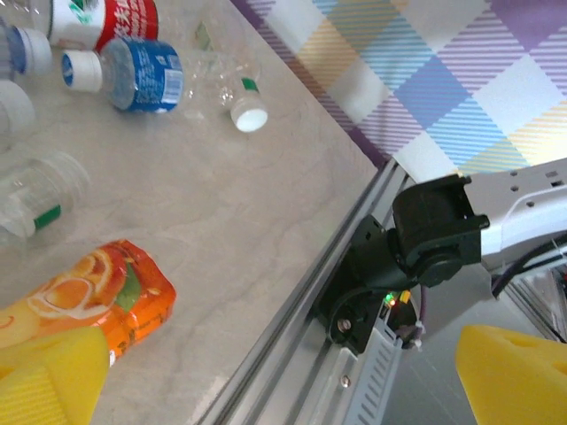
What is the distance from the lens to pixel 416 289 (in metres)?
0.475

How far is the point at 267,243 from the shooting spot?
0.357 m

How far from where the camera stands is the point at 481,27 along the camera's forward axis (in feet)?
1.666

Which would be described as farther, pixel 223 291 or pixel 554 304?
pixel 554 304

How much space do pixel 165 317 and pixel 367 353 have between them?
0.235 meters

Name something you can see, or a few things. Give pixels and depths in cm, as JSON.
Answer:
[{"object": "white-capped bottle", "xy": [248, 111], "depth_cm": 38.4}, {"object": "orange-labelled bottle", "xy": [97, 297], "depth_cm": 18.1}, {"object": "small blue-wrapped bottle", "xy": [146, 73], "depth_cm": 29.3}]

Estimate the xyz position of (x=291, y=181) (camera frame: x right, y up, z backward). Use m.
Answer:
(0.016, 0.041, -0.433)

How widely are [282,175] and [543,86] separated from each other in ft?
1.374

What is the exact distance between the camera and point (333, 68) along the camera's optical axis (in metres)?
0.633

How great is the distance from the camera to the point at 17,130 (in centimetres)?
23.4

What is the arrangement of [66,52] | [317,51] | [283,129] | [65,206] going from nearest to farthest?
[65,206] → [66,52] → [283,129] → [317,51]

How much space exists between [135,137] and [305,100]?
316 millimetres

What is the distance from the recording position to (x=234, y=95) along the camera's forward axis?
1.253 feet

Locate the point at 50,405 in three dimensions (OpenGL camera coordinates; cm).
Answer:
(-4.7, -4.0, -7.1)

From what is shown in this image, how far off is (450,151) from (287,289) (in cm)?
43.8

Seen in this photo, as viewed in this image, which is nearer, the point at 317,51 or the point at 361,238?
the point at 361,238

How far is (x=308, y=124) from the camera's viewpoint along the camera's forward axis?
530 millimetres

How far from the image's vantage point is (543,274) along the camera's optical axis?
0.850 m
